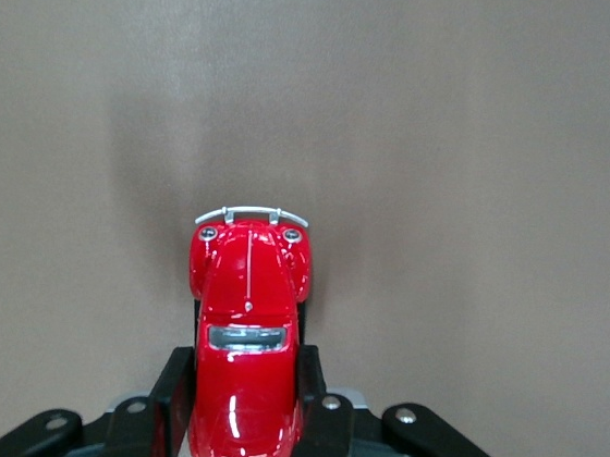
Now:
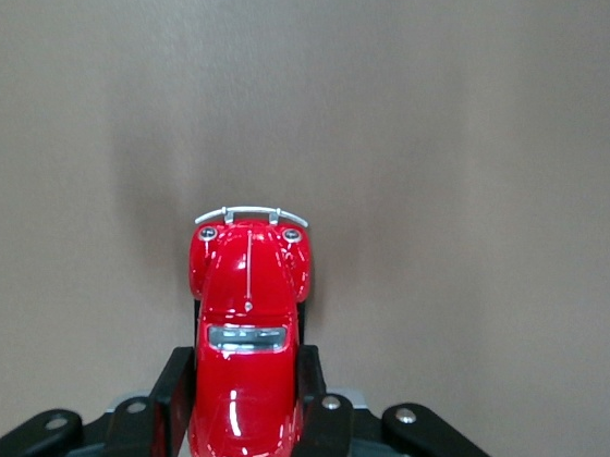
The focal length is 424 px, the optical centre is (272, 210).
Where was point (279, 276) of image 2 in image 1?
moved
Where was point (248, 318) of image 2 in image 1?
moved
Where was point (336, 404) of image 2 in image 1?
on the gripper
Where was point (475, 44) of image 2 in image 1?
[476, 366]
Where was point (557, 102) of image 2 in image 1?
[548, 417]
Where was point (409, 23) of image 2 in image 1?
[417, 348]
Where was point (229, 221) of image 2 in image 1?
moved
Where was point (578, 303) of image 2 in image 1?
out of view
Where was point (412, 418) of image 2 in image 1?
on the gripper
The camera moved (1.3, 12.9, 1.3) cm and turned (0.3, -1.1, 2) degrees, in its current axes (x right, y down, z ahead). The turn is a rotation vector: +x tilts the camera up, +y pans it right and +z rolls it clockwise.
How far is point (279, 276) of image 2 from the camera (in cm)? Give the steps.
Match in image 1: it moved, so can't triangulate
Depth by eye ≈ 14.2 cm
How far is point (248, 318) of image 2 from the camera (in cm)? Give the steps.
Match in image 1: it moved, so can't triangulate
Depth by eye ≈ 13.8 cm
